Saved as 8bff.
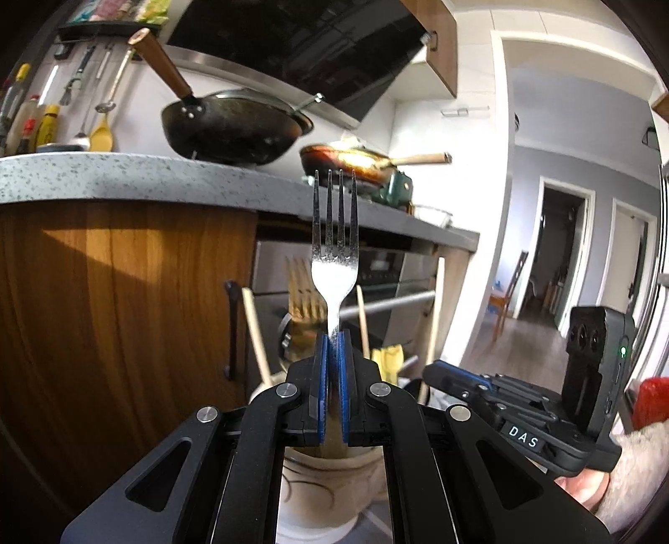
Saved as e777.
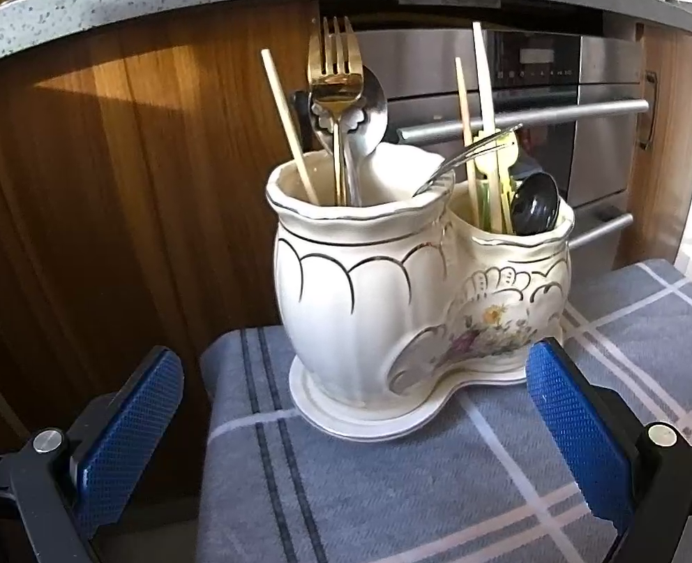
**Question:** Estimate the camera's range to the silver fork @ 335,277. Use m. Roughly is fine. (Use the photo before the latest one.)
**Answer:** 0.13 metres.

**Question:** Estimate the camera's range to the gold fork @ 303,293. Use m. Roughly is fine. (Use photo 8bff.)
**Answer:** 0.15 metres.

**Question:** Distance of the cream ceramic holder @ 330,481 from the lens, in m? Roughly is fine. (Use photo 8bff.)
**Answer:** 0.10 metres.

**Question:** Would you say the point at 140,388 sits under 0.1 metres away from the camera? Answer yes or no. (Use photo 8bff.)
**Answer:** No.

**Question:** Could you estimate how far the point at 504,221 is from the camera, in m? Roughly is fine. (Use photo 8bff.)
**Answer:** 1.04 metres.

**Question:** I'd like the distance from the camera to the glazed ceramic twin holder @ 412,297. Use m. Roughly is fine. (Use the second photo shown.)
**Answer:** 0.18 metres.

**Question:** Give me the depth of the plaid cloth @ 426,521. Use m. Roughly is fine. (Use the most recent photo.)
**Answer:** 0.20 metres.

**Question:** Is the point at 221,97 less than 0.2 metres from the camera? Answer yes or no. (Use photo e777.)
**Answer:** No.

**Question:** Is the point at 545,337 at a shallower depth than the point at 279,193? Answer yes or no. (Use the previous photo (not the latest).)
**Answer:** No.

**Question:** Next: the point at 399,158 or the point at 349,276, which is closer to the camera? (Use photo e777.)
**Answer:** The point at 349,276.

